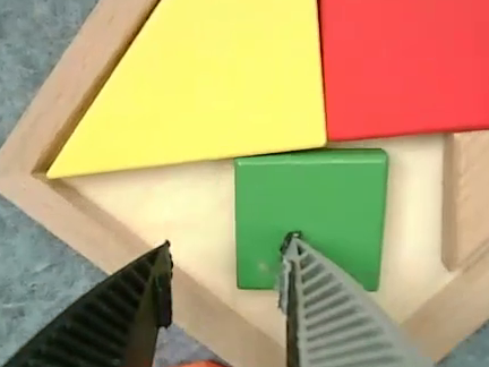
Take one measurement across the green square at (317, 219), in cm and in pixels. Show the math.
True span ≈ 3.6 cm
Edge pixels: (236, 219), (384, 219)
Span in pixels = 384 − 236 = 148 px
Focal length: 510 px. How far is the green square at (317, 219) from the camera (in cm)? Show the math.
Distance from the camera = focal length × true span / span in pixels = 510 × 3.6 / 148 = 12.4 cm
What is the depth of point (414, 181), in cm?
12.8
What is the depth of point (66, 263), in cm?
14.7
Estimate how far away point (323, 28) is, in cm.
11.1
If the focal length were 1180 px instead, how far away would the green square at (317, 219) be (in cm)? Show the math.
Distance from the camera = focal length × true span / span in pixels = 1180 × 3.6 / 148 = 28.7 cm
